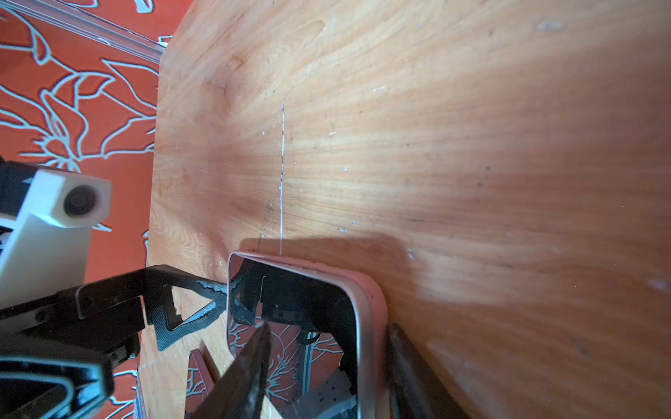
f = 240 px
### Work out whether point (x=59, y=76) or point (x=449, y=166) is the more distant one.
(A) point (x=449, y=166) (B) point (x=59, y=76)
(B) point (x=59, y=76)

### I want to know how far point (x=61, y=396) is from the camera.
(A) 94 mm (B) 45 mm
(A) 94 mm

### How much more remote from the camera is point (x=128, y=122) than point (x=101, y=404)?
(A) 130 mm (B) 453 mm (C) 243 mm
(B) 453 mm

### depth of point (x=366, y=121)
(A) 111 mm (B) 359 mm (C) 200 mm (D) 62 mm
(A) 111 mm

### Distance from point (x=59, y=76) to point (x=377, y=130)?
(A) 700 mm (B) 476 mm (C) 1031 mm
(A) 700 mm

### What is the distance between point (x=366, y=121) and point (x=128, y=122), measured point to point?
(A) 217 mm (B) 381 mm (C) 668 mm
(C) 668 mm

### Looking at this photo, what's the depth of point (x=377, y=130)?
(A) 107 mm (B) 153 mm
(A) 107 mm

